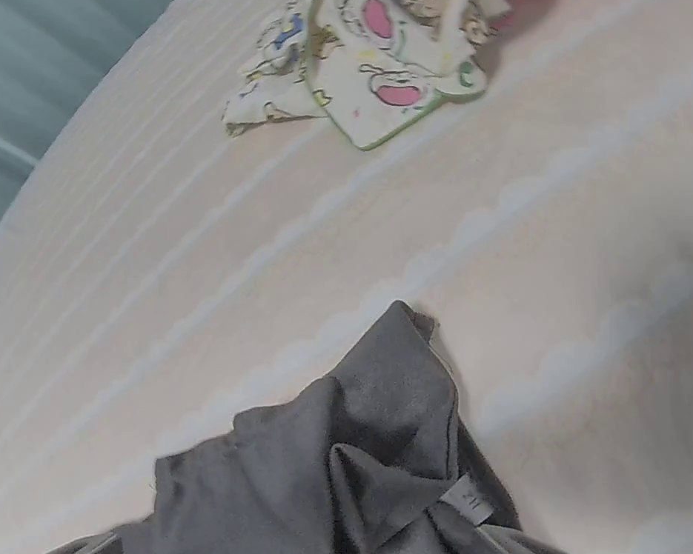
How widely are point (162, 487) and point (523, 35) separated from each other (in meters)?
0.371

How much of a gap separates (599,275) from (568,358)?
0.040 metres

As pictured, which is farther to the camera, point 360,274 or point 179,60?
point 179,60

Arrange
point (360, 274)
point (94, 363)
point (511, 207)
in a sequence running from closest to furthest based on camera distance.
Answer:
point (511, 207)
point (360, 274)
point (94, 363)

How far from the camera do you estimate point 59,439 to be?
299 mm

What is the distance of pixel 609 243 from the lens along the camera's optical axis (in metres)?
0.158

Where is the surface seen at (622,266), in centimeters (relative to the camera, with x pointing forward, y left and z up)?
(15.2, -12.0, 0.8)

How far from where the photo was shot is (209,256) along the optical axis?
285 mm

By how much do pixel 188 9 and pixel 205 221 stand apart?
71.8 centimetres

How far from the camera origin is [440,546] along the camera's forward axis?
0.412 ft

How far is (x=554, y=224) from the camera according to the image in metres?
0.174

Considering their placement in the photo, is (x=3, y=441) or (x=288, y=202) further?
(x=3, y=441)

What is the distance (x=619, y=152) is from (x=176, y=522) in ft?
1.014

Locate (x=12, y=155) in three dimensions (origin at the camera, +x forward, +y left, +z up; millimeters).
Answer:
(1172, 1283, 549)

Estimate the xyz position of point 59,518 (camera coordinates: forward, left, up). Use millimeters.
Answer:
(253, 270, -223)

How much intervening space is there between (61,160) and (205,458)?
0.929 m

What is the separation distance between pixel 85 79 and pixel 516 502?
1655 mm

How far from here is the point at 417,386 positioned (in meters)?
0.163

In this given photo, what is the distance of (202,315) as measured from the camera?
260mm

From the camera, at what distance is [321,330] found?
20.8 centimetres

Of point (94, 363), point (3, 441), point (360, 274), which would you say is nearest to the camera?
point (360, 274)

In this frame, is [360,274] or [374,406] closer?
[374,406]

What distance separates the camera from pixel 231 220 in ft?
0.951
